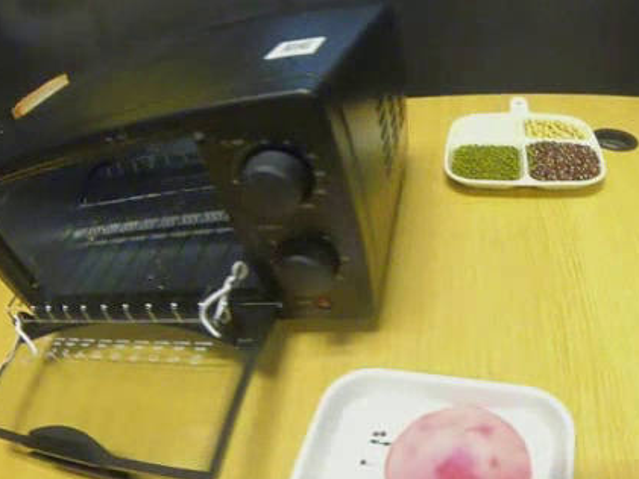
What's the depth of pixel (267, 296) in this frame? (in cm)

32.8 centimeters

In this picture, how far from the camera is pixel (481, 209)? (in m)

0.425 meters

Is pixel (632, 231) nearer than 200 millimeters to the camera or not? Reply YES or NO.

NO

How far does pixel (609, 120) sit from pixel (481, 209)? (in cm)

28.1 centimeters

